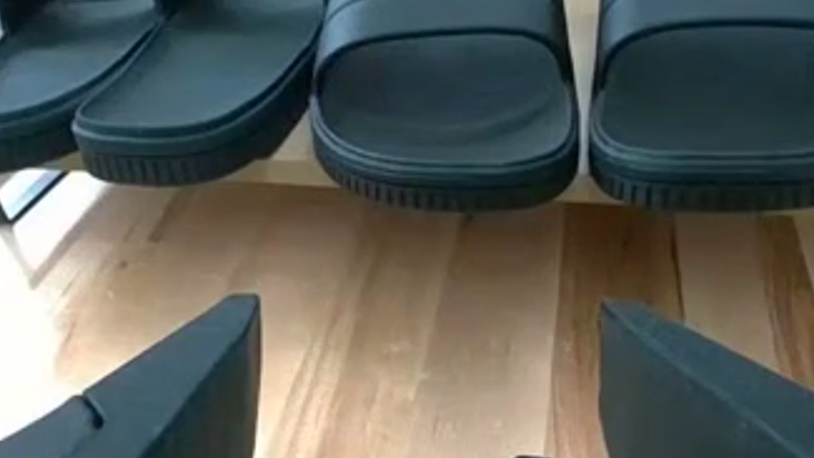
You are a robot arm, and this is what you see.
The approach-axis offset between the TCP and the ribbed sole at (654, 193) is 13.3 cm.
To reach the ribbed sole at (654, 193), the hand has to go right.
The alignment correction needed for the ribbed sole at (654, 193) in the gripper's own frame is 7.5 cm right and 2.7 cm down.
